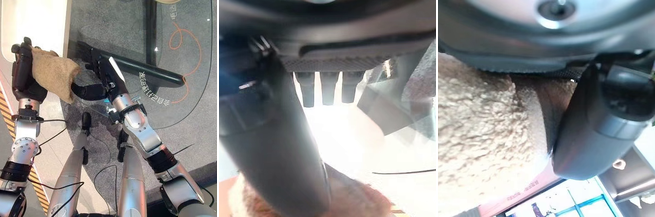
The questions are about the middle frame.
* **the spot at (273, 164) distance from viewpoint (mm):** 66
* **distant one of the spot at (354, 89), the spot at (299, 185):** spot at (354, 89)
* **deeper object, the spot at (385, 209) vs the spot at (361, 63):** spot at (385, 209)
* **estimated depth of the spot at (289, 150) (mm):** 66
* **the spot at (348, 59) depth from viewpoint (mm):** 67
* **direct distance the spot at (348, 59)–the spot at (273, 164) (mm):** 54
